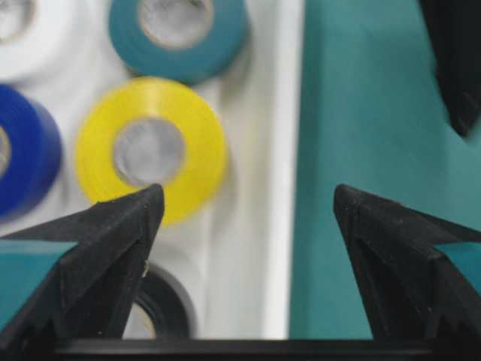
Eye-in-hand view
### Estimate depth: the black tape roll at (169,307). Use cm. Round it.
Approximately 22 centimetres.

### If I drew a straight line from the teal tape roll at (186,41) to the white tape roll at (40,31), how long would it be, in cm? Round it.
I'd say 7 centimetres.

